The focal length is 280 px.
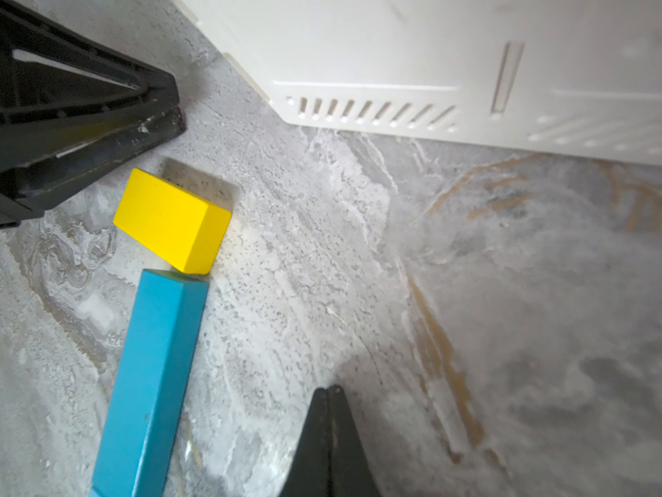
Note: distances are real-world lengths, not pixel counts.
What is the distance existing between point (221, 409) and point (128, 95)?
134 mm

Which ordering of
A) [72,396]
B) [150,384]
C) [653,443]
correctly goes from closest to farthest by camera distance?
[653,443] < [150,384] < [72,396]

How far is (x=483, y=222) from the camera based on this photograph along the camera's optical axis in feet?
0.29

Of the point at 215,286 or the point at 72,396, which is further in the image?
the point at 72,396

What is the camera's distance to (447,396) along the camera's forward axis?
86 millimetres

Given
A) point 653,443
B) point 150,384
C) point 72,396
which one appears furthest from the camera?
point 72,396

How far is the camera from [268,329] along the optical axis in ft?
0.38

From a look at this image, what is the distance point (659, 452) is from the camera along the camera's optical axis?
0.220 feet

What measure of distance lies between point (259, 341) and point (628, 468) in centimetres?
11.4

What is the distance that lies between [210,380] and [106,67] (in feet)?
0.44

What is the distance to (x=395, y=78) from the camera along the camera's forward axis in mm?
74

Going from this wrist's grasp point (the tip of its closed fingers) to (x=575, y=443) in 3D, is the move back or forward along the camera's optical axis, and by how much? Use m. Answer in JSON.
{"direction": "back", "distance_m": 0.023}

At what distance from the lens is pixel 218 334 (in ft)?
0.41

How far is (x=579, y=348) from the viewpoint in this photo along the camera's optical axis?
0.07 m

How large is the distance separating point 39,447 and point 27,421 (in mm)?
21

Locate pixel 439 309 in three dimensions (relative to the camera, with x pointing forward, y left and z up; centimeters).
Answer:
(9.1, -3.5, -1.9)

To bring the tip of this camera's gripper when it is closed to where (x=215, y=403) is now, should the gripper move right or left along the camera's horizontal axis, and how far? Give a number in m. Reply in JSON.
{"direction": "left", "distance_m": 0.050}

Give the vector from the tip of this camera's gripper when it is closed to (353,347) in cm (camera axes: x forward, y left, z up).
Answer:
(0.5, -0.7, 1.6)

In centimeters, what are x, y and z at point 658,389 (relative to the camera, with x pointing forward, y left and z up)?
(6.9, -8.0, -3.2)

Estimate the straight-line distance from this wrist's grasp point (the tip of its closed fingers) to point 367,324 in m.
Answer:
0.03

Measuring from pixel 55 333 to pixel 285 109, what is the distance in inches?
7.93

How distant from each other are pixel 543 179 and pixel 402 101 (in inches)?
1.90

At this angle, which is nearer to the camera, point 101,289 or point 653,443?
point 653,443

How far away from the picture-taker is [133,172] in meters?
0.14

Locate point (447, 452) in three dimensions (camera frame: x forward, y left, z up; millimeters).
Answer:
(84, -35, -57)

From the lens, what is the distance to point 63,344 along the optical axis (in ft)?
0.57

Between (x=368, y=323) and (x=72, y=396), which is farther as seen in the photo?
(x=72, y=396)
